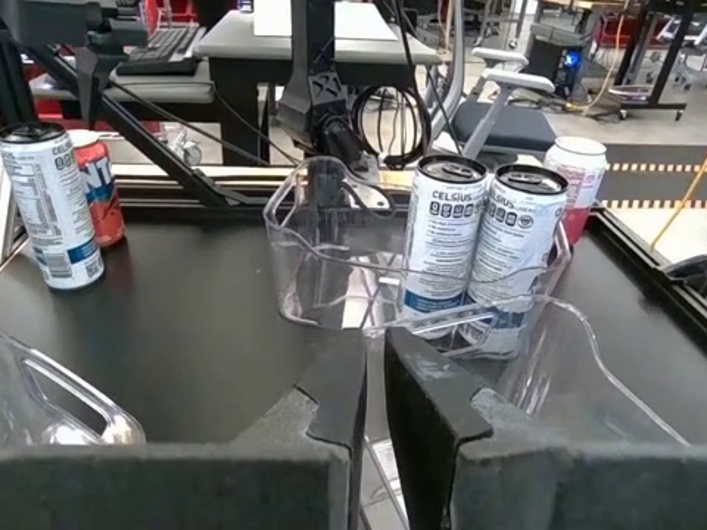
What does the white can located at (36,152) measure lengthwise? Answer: About 16.3 centimeters.
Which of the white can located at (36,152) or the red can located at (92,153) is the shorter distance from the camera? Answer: The white can.
